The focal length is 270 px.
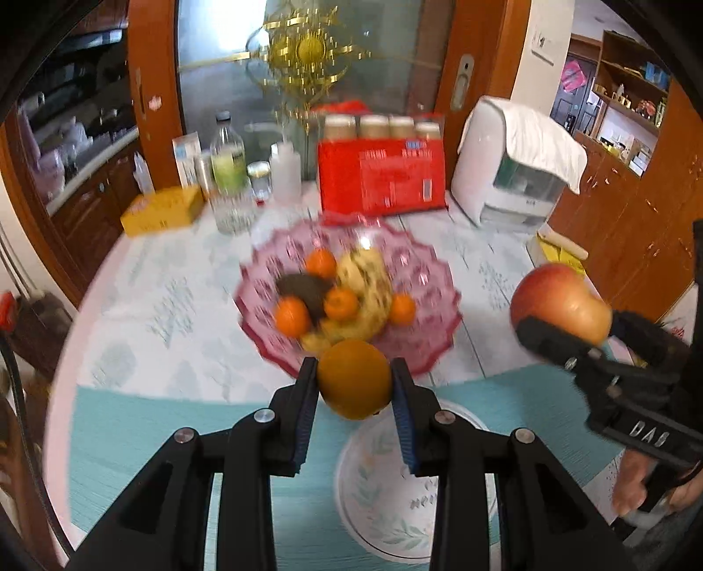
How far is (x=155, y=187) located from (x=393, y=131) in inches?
24.62

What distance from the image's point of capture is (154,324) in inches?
12.79

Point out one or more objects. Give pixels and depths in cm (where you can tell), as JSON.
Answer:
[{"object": "white appliance", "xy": [514, 176], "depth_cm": 44.3}, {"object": "pink glass fruit bowl", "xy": [422, 281]}, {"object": "dark avocado", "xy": [306, 290], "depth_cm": 32.3}, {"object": "banana", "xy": [369, 290], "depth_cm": 31.6}, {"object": "yellow box", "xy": [163, 210], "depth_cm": 43.0}, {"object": "red package", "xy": [381, 182], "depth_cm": 46.1}]

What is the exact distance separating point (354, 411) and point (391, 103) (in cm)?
65.9

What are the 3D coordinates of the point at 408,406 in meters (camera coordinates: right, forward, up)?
(0.019, 0.082, -0.035)

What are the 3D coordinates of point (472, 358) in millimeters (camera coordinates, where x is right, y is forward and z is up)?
(172, 345, -85)

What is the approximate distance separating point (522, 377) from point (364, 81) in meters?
0.652

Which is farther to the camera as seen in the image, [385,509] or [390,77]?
[390,77]

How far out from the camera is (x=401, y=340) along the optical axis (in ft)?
1.074

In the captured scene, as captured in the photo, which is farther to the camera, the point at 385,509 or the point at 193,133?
the point at 193,133

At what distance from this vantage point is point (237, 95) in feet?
1.439

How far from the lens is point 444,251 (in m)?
0.483

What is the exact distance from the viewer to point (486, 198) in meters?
0.479

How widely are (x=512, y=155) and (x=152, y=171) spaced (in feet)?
2.713

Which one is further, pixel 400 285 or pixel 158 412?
pixel 400 285

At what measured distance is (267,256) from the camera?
13.88 inches

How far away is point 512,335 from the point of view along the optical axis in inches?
14.71

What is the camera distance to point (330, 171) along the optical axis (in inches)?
16.72
